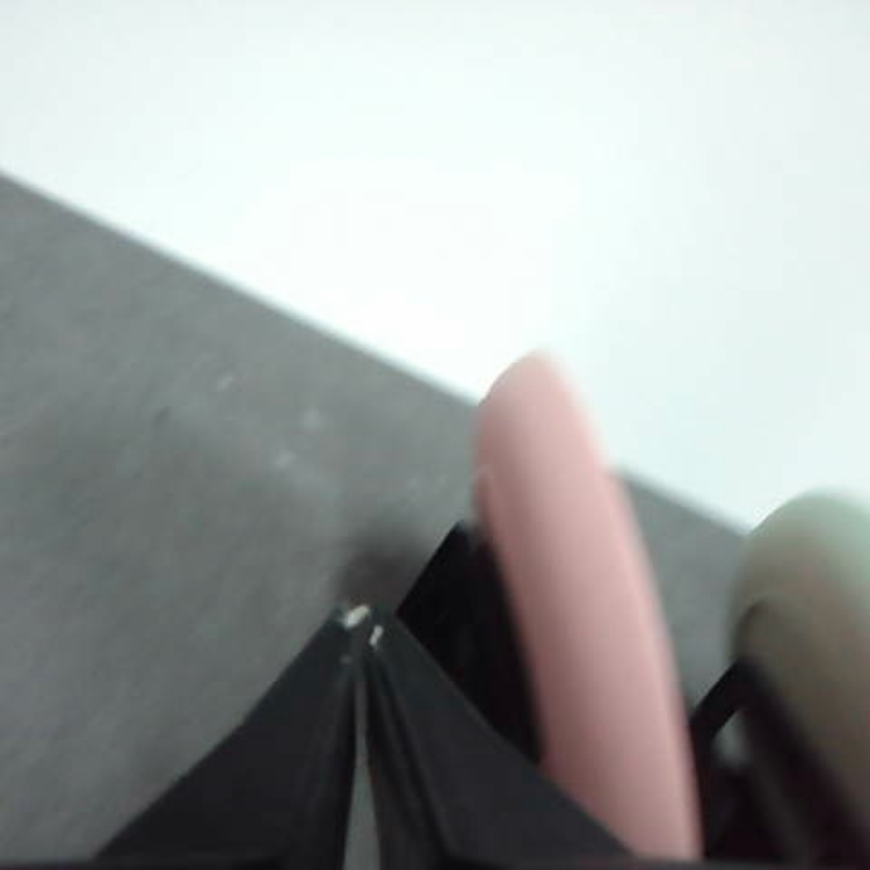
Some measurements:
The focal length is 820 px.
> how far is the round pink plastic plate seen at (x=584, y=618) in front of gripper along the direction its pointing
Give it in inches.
Close to 3.5 in.
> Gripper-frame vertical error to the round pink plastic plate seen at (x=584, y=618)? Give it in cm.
Go 5.5 cm down.
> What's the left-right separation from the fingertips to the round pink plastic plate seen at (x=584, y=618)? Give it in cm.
Estimate: 6.0 cm to the right.
